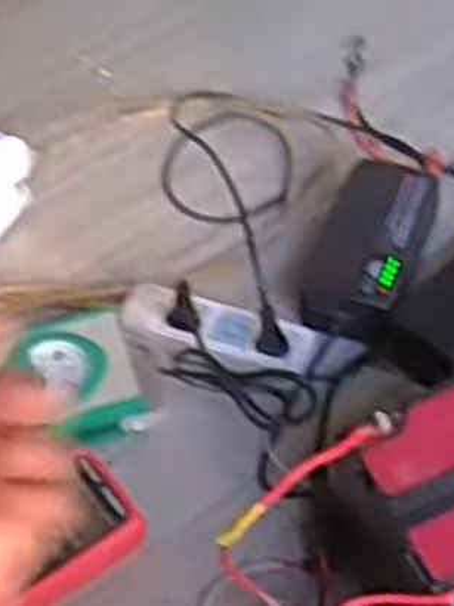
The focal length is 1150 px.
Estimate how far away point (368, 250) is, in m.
1.006
